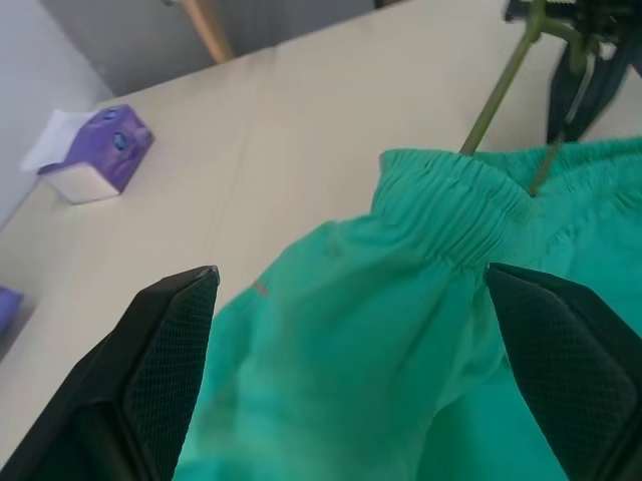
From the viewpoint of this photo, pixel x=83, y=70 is 735 millimetres away.
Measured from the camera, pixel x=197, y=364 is 86 millimetres away.
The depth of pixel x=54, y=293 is 419 millimetres.
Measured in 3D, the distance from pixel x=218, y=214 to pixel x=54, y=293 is 198 millimetres.
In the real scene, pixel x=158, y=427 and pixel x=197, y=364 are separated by 20 millimetres, point to point.
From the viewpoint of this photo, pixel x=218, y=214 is 403 millimetres away.
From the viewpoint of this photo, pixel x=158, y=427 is 67 millimetres away.
